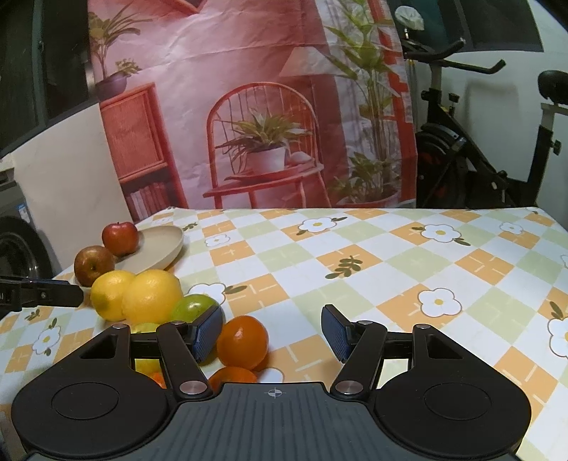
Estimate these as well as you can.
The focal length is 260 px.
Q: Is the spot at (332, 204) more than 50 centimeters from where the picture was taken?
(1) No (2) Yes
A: 2
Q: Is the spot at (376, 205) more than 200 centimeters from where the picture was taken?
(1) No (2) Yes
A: 1
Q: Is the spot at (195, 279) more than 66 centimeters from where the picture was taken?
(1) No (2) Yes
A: 1
